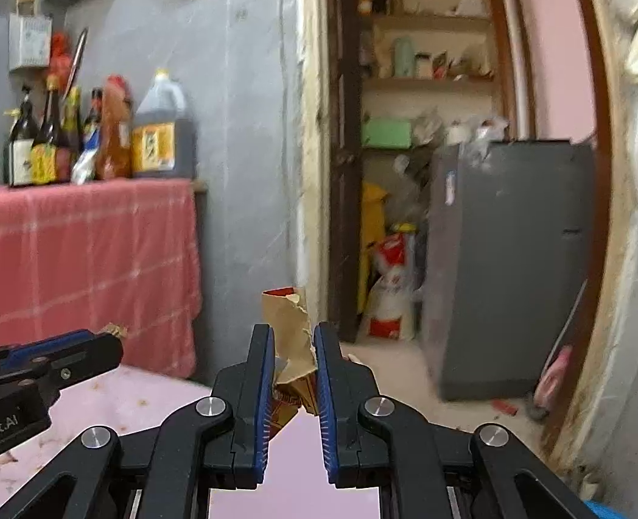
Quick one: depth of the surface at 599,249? approx. 71.0 cm
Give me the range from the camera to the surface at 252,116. approx. 72.6 cm
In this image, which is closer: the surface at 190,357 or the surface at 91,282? the surface at 91,282
